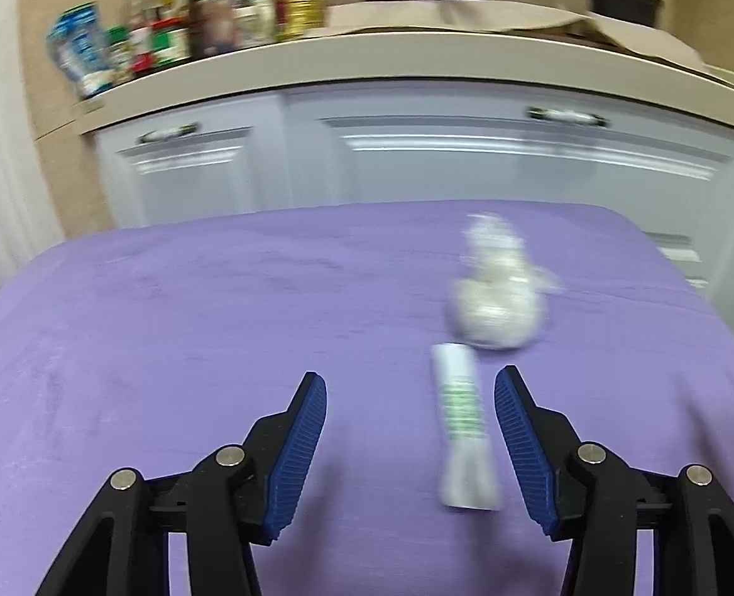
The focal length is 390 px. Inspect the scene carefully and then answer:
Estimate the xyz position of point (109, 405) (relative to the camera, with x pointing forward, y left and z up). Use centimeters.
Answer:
(20.4, 17.0, -7.0)

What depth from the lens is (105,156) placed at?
1.846 feet

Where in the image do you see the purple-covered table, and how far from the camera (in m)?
(153, 334), 0.256 m

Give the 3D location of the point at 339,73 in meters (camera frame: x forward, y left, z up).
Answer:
(0.441, 0.043, 0.291)

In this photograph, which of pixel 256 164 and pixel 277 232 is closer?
pixel 277 232

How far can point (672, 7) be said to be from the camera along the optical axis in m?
0.59

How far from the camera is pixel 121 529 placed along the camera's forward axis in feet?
0.18

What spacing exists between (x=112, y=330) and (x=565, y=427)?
0.31 m

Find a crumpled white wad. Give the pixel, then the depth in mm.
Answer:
[496,303], 208 mm

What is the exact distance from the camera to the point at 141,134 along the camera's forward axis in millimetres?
529

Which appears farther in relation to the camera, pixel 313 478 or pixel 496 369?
pixel 496 369

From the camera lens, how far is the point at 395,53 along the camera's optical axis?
1.357 feet

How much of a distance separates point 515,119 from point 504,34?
12.6cm

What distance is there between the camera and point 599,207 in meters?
0.36

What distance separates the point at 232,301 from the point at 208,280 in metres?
0.04

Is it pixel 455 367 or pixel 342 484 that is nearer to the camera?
pixel 342 484

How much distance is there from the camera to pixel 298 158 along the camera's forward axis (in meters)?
0.55

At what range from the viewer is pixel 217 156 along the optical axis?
547mm

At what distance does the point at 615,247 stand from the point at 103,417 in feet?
1.39
